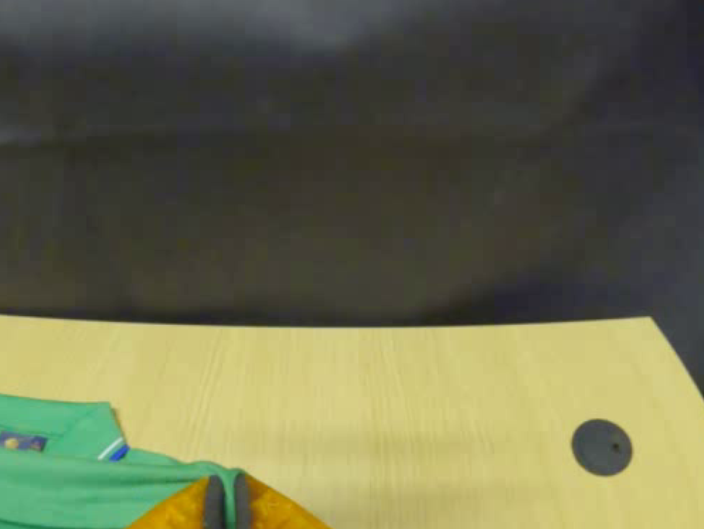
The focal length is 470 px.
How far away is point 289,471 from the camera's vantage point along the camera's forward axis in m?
0.25

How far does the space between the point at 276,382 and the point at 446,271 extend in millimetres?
158

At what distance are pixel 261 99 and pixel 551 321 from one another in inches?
12.85

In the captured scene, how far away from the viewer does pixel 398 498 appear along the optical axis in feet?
0.77

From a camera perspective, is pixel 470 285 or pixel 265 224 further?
pixel 470 285

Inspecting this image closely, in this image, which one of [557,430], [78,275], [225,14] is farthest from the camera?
[78,275]

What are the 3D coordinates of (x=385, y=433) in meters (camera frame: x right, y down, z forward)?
(0.027, 0.122, 0.278)

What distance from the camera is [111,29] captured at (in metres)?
0.21

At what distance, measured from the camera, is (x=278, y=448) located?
26.0cm

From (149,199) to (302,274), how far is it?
0.419ft

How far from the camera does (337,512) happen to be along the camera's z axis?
8.82 inches

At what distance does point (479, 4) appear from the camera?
0.22 m

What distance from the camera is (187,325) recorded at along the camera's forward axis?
0.35 m

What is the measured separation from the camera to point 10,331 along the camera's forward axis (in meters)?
0.31

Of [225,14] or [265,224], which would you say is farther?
[265,224]

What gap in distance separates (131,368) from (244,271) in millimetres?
121

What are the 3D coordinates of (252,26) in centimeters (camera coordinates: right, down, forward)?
(-4.6, -15.5, 22.4)

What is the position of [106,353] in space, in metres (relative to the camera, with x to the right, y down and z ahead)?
(-0.189, 0.080, 0.312)

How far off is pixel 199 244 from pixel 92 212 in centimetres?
8.4

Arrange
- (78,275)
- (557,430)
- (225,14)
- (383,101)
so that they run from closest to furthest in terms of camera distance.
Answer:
(225,14) → (383,101) → (557,430) → (78,275)

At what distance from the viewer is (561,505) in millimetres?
230

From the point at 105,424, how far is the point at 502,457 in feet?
0.86

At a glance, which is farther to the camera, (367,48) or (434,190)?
(434,190)
